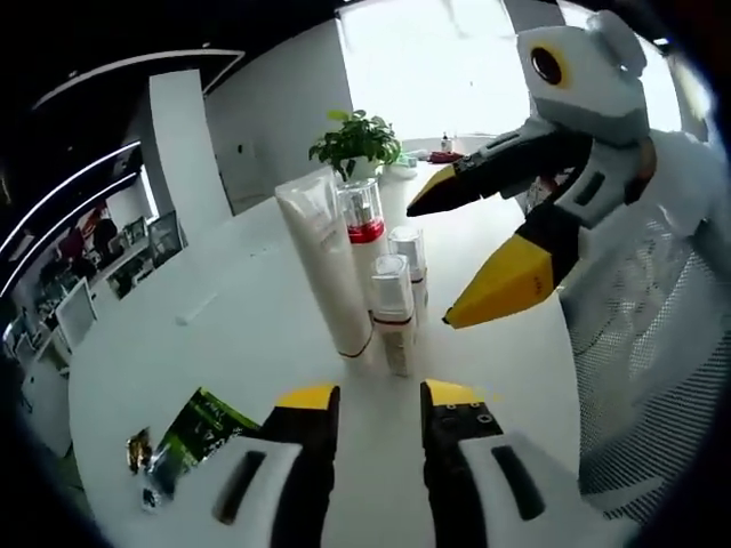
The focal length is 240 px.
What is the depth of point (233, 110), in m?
2.44
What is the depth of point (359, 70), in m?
1.86
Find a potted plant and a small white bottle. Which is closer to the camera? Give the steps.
Potted plant: pixel (363, 145), depth ≈ 86.1 cm
Small white bottle: pixel (394, 319), depth ≈ 17.0 cm
Depths: 17.0 < 86.1
Closer to the camera: small white bottle
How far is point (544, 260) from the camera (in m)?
0.07
